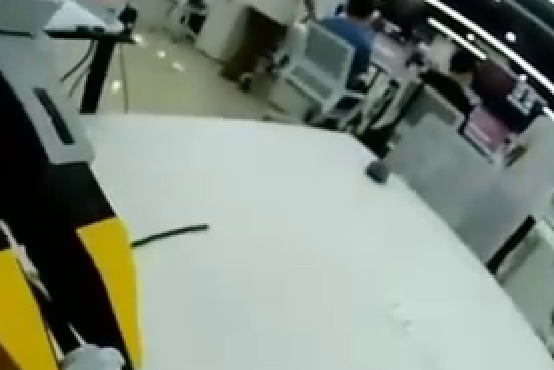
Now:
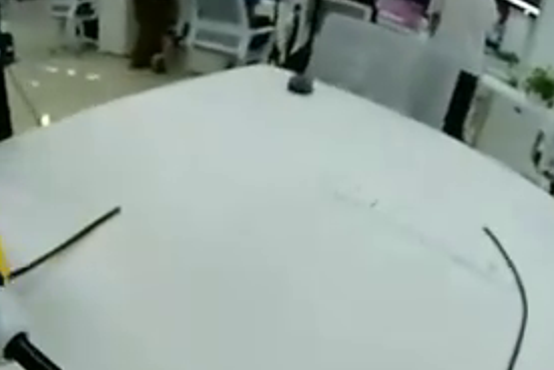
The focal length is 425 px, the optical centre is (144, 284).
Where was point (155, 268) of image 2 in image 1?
[201, 314]
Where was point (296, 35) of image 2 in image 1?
[384, 112]
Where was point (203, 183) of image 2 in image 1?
[267, 242]
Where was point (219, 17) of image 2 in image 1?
[323, 65]
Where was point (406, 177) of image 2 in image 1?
[442, 306]
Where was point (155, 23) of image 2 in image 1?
[258, 43]
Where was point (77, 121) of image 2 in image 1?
[167, 124]
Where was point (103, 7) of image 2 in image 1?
[215, 7]
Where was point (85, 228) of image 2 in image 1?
[147, 243]
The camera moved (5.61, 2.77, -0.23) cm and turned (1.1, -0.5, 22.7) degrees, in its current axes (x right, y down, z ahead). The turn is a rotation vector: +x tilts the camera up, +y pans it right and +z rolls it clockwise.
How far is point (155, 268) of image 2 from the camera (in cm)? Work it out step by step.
Match in image 1: (201, 314)
Lens distortion: small
Without the rotation = (201, 314) rotated by (-1.1, 0.5, -22.7) degrees = (214, 297)
Disparity in x = 214 − 155 = 59 px
Pixels from centre = 214 − 144 = 70 px
Depth = (focal length × move right − pixels from centre × move ahead) ÷ disparity = (425 × 5.61 − 70 × (-0.23)) ÷ 59 = (2384.25 − (-16.1)) ÷ 59 = 2400.35 ÷ 59 = 40.7 cm
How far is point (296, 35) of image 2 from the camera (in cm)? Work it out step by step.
Match in image 1: (384, 112)
Lens distortion: too large to triangulate
Depth ≈ 241.1 cm
